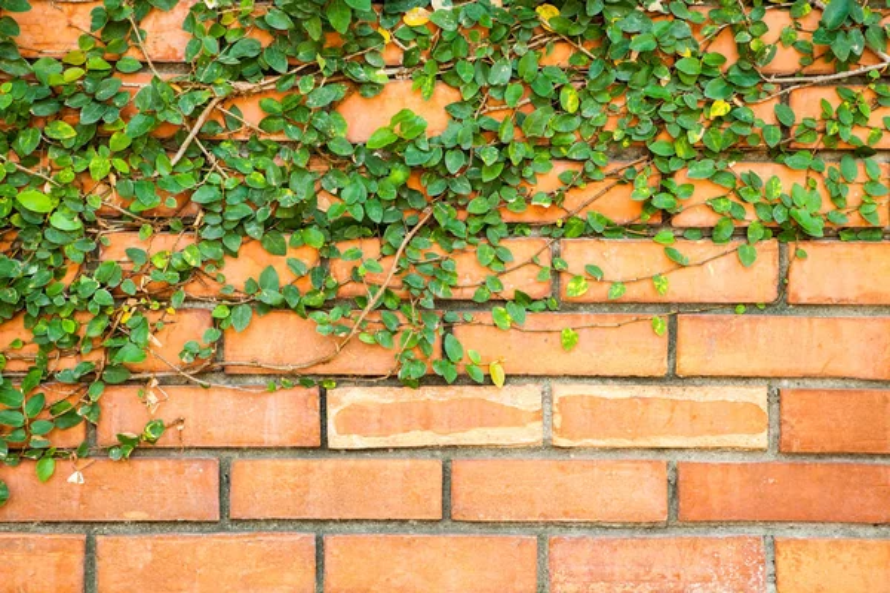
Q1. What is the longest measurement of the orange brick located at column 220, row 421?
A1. 0.203 m

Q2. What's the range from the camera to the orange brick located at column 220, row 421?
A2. 1.177 m

